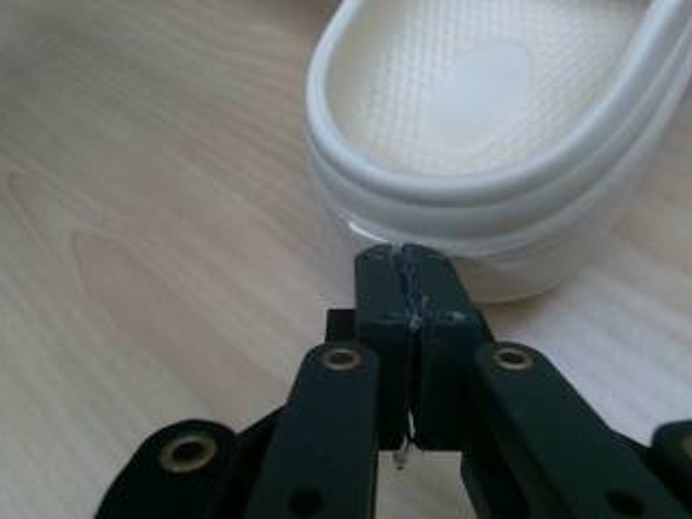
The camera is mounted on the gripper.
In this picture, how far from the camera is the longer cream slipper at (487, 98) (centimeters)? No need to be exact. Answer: 12 cm.
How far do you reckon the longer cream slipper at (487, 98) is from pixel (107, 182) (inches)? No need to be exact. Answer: 7 in.
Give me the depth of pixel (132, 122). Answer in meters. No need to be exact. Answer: 0.22 m.
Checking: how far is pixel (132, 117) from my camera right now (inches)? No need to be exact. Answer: 9 in.
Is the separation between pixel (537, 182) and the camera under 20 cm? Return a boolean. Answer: True
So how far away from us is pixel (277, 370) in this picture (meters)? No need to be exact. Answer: 0.15 m.
